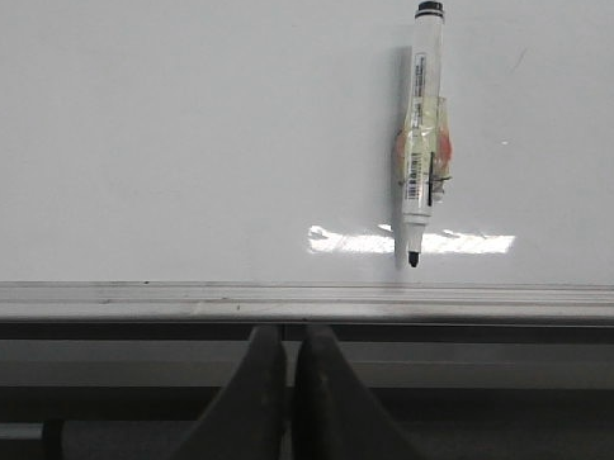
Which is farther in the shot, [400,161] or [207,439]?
[400,161]

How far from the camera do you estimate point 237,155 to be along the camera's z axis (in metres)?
0.332

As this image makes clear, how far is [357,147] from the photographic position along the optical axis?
0.336 m

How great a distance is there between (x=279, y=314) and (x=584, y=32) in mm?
231

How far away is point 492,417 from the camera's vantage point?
399 mm

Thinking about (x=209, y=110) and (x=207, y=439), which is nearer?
(x=207, y=439)

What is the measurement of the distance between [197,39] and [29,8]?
93mm

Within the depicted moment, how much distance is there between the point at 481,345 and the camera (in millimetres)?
342

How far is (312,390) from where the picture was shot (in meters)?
0.090

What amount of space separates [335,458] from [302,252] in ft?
0.836

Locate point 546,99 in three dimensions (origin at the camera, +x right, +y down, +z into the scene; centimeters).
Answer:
(13.2, -7.2, 34.6)

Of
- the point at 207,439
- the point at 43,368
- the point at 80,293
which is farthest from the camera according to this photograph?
the point at 43,368

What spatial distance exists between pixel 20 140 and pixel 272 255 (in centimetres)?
14.6

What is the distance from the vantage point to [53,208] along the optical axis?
0.323m

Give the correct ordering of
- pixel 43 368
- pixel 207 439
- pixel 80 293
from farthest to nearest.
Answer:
pixel 43 368, pixel 80 293, pixel 207 439

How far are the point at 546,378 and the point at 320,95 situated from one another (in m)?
0.209

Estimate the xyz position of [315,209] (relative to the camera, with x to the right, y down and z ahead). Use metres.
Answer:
(0.004, -0.011, 0.332)

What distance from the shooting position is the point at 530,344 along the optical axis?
0.342 meters

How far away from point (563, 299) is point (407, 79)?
0.465 feet

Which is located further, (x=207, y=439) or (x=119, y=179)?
(x=119, y=179)

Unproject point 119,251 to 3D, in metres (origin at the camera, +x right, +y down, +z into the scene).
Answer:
(-0.097, 0.011, 0.322)

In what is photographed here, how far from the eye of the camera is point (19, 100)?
33.0 centimetres

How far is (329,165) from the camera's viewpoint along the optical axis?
1.097ft
